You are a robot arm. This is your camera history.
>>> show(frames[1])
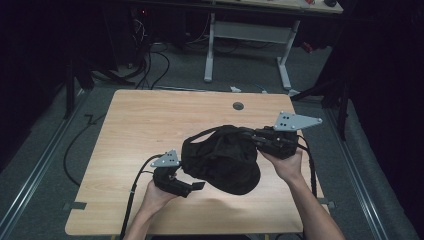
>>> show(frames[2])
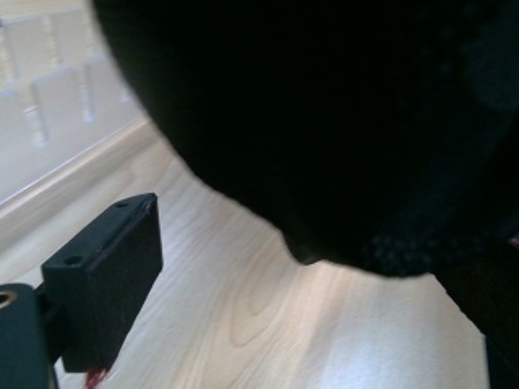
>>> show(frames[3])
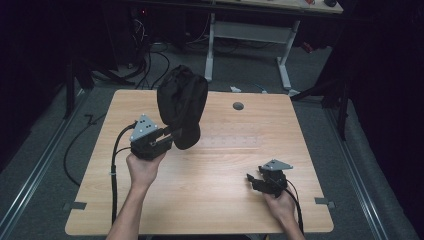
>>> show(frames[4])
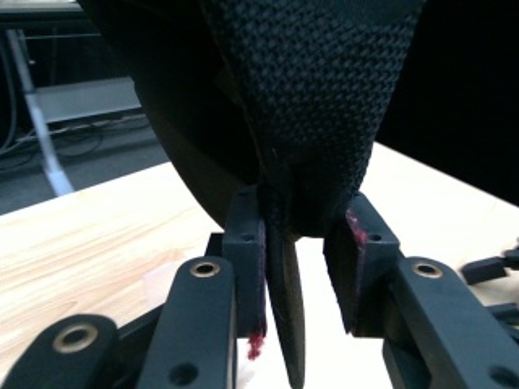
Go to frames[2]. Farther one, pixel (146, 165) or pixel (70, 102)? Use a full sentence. Between pixel (70, 102) and pixel (146, 165), the one that lies farther from the camera is pixel (146, 165).
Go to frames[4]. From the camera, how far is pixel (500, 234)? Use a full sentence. The depth of pixel (500, 234) is 44.5 centimeters.
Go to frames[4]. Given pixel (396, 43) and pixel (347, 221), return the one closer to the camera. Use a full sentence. For pixel (396, 43) versus pixel (347, 221), closer to the camera is pixel (396, 43).
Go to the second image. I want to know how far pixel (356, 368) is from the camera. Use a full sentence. Pixel (356, 368) has a depth from the camera of 19.0 centimeters.
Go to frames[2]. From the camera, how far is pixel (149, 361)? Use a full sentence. Relative to the camera, pixel (149, 361) sits at a depth of 16.6 centimeters.
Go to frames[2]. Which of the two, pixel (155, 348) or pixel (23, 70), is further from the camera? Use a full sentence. Depth comparison of pixel (155, 348) and pixel (23, 70): the farther is pixel (23, 70).
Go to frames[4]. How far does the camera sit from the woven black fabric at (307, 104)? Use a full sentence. From where the picture was taken, the woven black fabric at (307, 104) is about 6.5 centimeters away.
